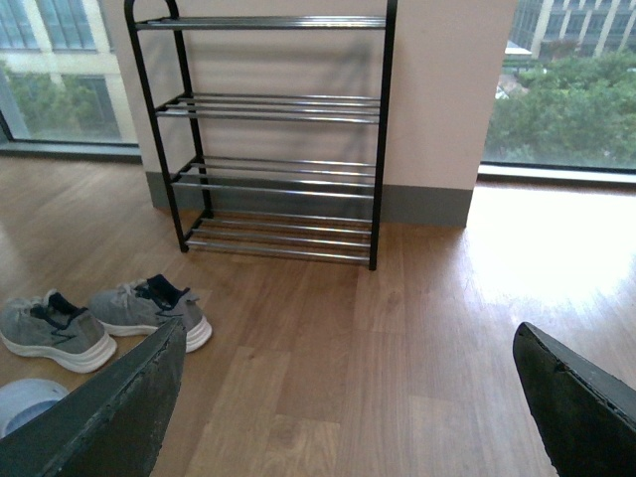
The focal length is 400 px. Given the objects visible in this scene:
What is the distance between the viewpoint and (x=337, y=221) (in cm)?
116.1

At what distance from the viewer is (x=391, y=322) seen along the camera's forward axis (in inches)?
31.97

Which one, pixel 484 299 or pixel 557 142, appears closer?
pixel 484 299

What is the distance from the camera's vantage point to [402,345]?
760 mm

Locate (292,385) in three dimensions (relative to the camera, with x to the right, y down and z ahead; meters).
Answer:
(-0.045, 0.247, 0.689)

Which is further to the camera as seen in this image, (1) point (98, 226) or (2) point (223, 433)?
(1) point (98, 226)

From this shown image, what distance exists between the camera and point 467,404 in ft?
2.14

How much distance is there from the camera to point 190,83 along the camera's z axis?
988 mm

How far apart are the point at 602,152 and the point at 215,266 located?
1.36 metres

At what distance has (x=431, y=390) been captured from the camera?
67.8cm

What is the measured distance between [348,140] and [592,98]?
898 mm

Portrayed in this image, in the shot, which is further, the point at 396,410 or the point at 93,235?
the point at 93,235

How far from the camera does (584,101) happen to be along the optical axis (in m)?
1.31

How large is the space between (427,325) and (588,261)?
20.02 inches

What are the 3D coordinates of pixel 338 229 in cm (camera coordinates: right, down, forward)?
(5.7, -4.0, 113.7)

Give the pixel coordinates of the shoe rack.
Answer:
[273, 139]

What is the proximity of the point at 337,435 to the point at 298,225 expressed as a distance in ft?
2.14

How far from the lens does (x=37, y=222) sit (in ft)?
3.79
